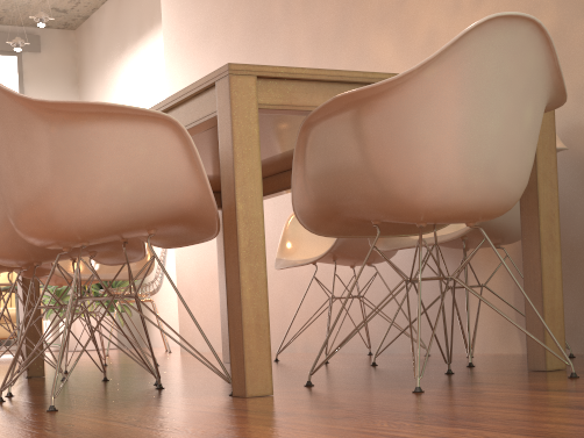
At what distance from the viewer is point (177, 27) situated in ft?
23.1

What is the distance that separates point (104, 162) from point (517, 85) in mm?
999

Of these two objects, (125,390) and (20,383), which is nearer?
(125,390)

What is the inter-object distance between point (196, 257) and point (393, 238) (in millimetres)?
3174

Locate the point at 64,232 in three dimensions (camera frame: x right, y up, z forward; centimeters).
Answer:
(-56, -3, 251)

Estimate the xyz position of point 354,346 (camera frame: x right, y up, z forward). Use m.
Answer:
(0.31, -0.64, 5.17)

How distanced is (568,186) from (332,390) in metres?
1.75

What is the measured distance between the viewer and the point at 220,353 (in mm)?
6201

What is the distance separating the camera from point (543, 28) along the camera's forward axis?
254cm

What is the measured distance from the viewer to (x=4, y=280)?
918cm

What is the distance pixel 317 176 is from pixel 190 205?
0.36m

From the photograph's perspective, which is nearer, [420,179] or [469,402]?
[469,402]

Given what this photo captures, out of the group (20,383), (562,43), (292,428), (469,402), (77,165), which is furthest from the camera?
(562,43)

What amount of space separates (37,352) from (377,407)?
8.18 ft

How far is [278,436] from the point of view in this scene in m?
1.61

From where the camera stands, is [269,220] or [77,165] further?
[269,220]

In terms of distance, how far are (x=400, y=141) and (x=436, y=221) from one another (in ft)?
0.79

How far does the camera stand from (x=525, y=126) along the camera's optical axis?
2.61 metres

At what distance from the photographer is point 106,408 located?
2.34m

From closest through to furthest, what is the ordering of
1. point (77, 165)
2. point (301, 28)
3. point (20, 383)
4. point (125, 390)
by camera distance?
point (77, 165)
point (125, 390)
point (20, 383)
point (301, 28)

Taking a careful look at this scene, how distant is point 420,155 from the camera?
250 centimetres

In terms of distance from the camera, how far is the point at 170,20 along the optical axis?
7.14 m

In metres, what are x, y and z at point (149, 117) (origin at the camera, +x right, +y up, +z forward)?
(-0.34, 0.24, 2.49)
